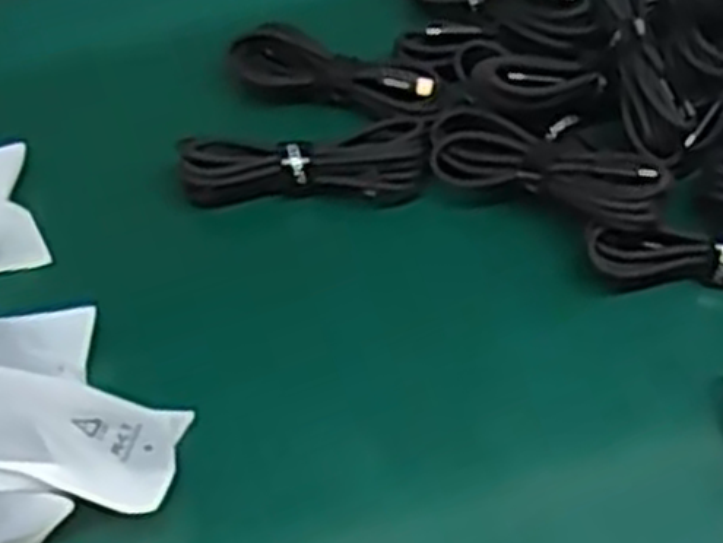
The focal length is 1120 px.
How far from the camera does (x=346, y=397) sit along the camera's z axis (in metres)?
0.463

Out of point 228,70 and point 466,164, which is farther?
point 228,70

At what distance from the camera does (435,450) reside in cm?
44.7

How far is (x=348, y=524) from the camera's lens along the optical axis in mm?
428

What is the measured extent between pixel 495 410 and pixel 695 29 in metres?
0.194

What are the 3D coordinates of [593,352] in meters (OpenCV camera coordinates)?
(0.096, 0.033, 0.460)

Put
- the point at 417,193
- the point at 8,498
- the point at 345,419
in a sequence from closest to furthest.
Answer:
the point at 8,498 → the point at 345,419 → the point at 417,193

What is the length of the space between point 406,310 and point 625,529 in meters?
0.131

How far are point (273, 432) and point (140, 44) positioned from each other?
22.3 cm

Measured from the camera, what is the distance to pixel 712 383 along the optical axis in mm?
450

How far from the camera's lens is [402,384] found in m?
0.463

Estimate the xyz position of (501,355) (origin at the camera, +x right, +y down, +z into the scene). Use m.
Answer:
(0.059, 0.035, 0.466)

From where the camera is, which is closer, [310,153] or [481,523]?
[481,523]

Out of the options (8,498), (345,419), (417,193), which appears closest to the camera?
(8,498)

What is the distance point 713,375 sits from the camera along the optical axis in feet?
1.481

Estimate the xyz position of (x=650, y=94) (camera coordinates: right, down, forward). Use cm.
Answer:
(12.2, -7.5, 47.3)

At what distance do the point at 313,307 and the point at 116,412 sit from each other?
0.100 metres

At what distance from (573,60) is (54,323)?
10.16 inches

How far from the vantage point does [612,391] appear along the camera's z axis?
0.449 m

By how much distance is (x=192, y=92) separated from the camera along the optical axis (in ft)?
1.781

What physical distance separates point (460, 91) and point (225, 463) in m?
0.203

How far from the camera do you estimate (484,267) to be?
487 millimetres

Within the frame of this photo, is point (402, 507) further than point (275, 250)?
No
